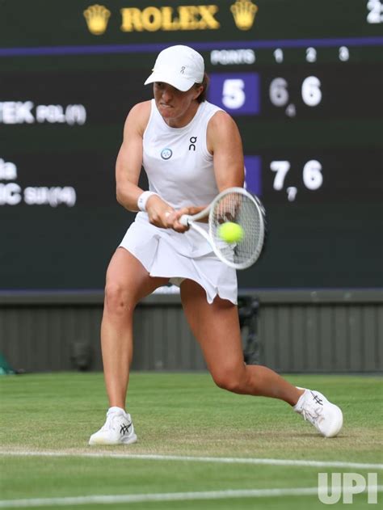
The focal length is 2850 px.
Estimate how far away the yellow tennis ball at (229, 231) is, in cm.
1237.5
